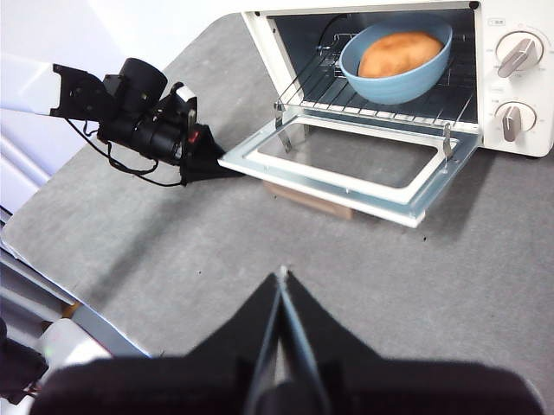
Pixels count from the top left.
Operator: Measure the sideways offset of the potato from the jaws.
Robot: Seen from the wrist camera, the potato is offset from the fingertips by 12.1 centimetres to the right.
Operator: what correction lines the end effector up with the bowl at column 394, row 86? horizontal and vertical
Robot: The planar move that aligns the end effector with the bowl is 11.2 centimetres to the right and 4.2 centimetres up.
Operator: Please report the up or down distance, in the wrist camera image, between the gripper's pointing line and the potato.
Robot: On the wrist cam picture, the potato is away from where the fingers aim, vertically, by 7.3 centimetres up.
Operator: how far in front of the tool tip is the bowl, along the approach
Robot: The approach-axis offset between the TCP and the bowl is 29.7 centimetres.
